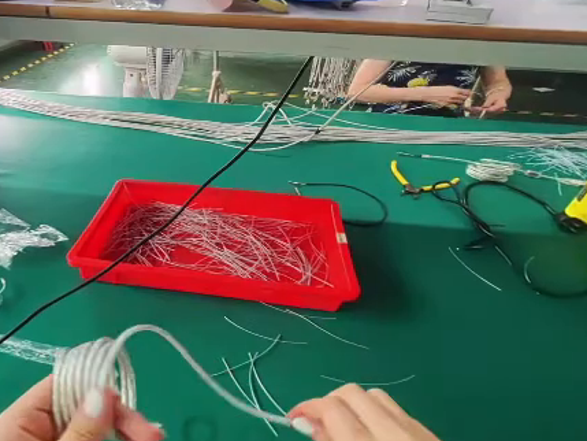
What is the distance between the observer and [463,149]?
114.2cm

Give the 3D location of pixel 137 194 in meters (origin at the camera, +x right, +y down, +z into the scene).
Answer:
(-0.265, -0.056, 0.714)

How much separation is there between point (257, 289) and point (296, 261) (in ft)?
0.347

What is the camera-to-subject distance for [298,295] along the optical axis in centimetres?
62.5

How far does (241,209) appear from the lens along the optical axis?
0.759 m

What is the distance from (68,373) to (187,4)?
1.379 feet

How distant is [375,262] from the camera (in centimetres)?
76.4

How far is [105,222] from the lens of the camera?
640mm

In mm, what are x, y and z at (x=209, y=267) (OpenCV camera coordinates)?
(-125, 88, 648)

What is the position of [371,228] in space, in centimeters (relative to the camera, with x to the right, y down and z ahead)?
(12.4, 1.3, 83.0)

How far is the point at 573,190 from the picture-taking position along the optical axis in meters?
1.059

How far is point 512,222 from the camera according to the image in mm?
894

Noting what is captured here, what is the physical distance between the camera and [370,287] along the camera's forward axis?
707 millimetres

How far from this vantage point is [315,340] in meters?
0.594
